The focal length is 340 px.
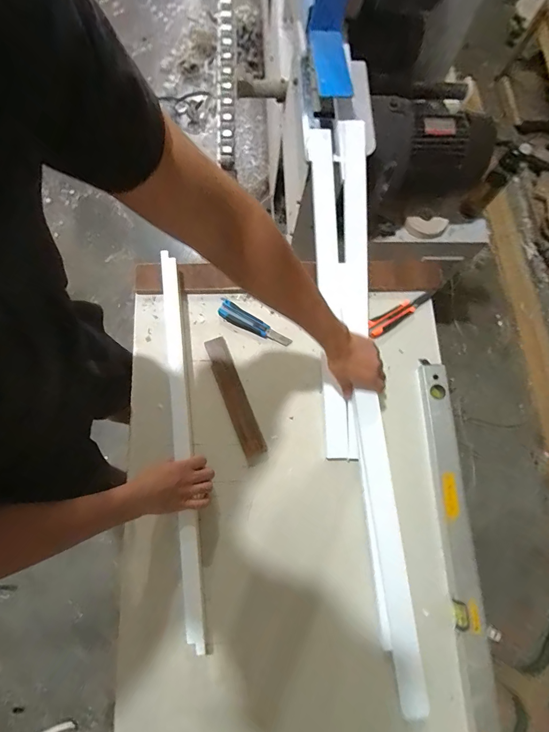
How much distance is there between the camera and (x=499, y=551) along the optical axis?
4.725ft

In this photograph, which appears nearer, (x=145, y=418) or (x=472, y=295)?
(x=145, y=418)

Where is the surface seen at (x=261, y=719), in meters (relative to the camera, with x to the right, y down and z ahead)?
(-0.023, 0.637, 0.535)

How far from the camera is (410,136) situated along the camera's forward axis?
0.990 m

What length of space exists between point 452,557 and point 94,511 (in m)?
0.659

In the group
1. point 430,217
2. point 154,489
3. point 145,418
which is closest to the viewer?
point 154,489

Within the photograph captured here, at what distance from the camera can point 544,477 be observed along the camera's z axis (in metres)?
1.566

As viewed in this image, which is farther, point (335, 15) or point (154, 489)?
point (335, 15)

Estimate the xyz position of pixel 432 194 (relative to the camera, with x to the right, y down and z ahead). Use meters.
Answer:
(0.417, -0.450, 1.007)

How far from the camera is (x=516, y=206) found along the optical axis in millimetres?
2015

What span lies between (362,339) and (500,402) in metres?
1.309

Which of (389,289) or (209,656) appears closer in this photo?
(209,656)

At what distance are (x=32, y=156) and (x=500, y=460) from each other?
1899 mm

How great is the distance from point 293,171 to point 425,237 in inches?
20.21

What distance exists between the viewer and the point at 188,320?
76.6cm

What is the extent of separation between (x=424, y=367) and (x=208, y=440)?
1.617 feet

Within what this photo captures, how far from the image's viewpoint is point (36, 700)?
1.006 m

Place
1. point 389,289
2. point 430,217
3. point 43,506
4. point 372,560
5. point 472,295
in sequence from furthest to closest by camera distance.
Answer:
1. point 472,295
2. point 430,217
3. point 389,289
4. point 372,560
5. point 43,506

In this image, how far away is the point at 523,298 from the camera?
1883mm

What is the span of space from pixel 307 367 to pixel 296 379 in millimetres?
36

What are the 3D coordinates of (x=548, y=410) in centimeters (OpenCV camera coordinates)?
(126.5, 22.5, 166.7)

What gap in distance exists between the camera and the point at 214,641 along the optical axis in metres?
0.577

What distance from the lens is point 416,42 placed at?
105.0cm
